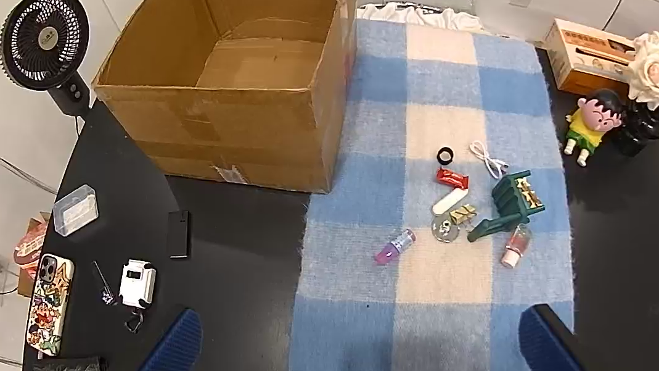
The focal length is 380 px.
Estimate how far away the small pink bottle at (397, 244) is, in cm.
48.3
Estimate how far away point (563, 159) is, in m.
0.561
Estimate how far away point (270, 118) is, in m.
0.360
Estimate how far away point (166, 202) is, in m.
0.519
